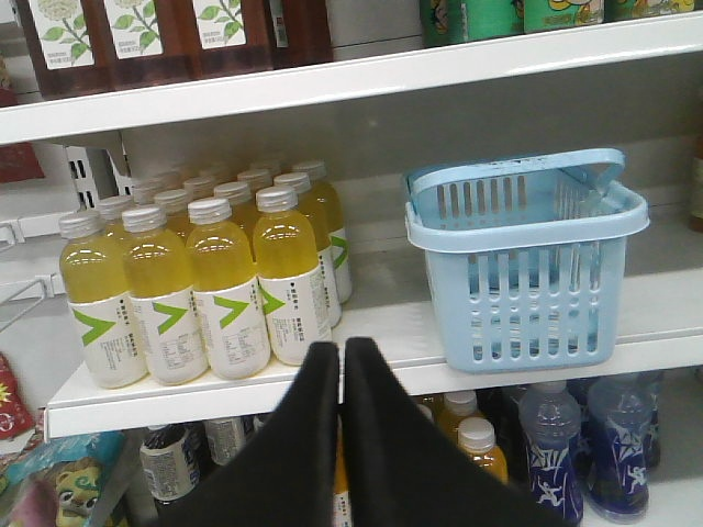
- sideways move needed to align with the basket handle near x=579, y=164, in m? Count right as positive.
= +0.197
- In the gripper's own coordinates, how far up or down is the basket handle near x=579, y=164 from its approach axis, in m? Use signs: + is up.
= -0.029
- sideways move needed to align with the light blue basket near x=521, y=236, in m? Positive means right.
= +0.151
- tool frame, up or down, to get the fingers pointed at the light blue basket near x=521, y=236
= down
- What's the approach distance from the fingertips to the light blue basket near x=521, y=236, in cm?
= 30.1
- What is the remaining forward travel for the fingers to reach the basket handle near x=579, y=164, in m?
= 0.322
